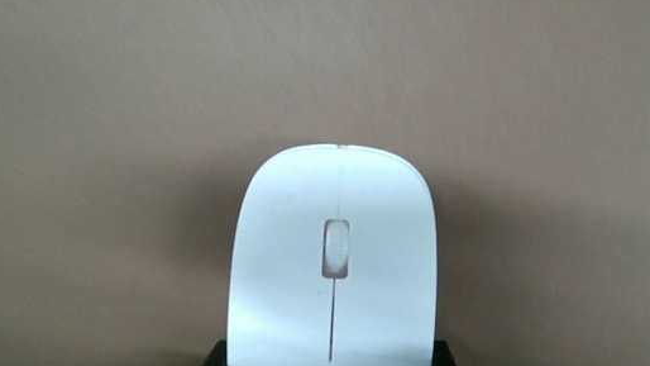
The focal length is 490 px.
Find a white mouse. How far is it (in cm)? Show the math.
Pixel: (334, 289)
Opposite edges: (229, 311), (434, 311)
Size in the image = 434 - 229 = 205 px
True size ≈ 5.7 cm
Depth = focal length × true size / size in the image = 490 × 5.7 / 205 = 13.6 cm
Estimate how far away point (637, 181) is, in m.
0.17
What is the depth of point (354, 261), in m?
0.14
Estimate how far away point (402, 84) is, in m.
0.16
